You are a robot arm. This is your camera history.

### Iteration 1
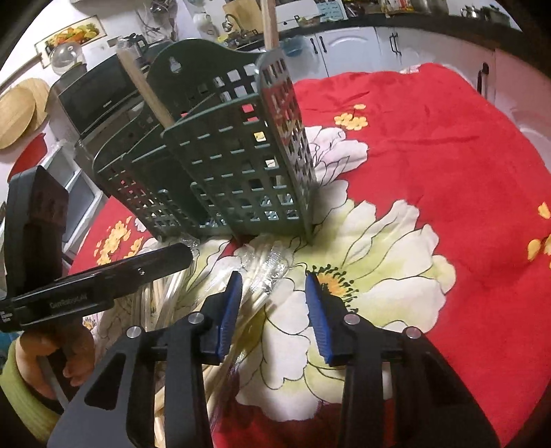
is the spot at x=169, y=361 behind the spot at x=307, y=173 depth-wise No.
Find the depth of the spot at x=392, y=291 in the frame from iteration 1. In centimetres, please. 10.2
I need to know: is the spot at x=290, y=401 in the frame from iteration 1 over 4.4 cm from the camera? Yes.

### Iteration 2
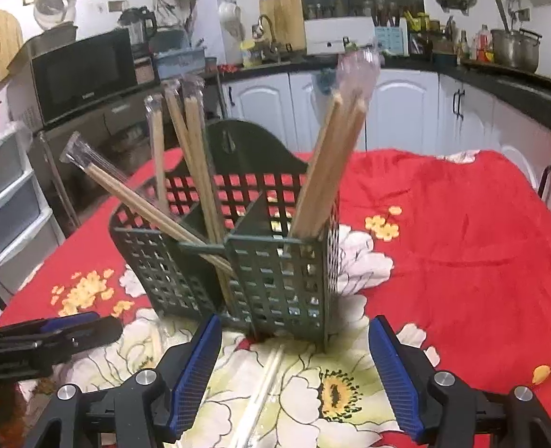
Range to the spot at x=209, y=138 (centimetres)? 22.6
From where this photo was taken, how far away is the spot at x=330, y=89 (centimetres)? 138.8

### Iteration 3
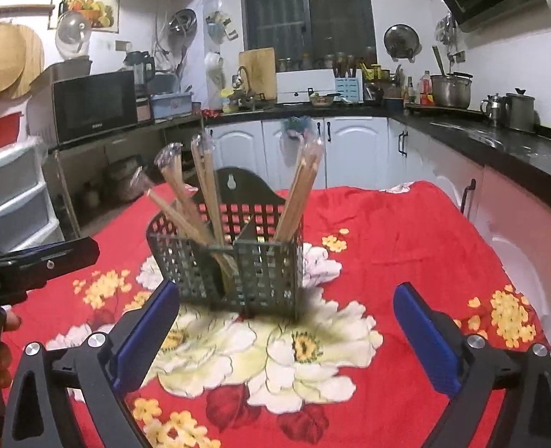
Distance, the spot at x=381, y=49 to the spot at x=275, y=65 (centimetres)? 90.3
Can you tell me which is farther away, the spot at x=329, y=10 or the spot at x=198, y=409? spot at x=329, y=10
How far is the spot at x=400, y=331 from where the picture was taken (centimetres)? 24.4
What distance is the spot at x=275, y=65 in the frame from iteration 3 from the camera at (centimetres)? 196.5
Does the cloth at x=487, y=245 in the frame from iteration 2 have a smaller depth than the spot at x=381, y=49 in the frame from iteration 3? Yes.
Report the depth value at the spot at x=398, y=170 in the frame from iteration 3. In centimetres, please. 127.5
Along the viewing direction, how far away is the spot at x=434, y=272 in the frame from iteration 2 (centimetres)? 24.5
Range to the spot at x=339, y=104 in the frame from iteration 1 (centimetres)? 25.6
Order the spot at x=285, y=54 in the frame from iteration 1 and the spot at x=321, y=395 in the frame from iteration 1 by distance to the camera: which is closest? spot at x=321, y=395 in the frame from iteration 1
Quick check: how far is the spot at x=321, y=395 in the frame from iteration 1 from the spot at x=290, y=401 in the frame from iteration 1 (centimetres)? 1.8
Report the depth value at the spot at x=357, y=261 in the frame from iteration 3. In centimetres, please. 36.7
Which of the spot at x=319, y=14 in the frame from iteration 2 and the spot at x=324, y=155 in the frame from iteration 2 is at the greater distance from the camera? spot at x=319, y=14 in the frame from iteration 2
